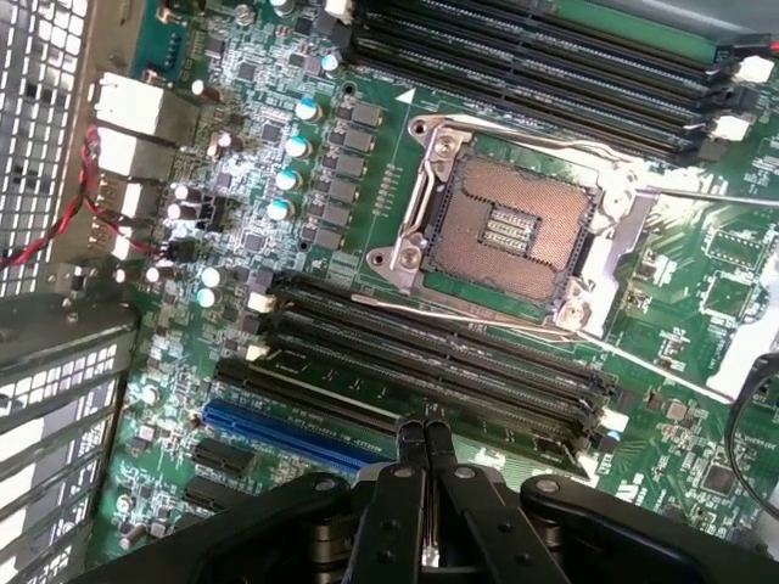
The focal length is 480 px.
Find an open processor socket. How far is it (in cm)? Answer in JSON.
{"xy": [510, 232], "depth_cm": 19.4}
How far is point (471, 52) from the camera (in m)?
0.185
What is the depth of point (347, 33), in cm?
17.3
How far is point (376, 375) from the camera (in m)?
0.203
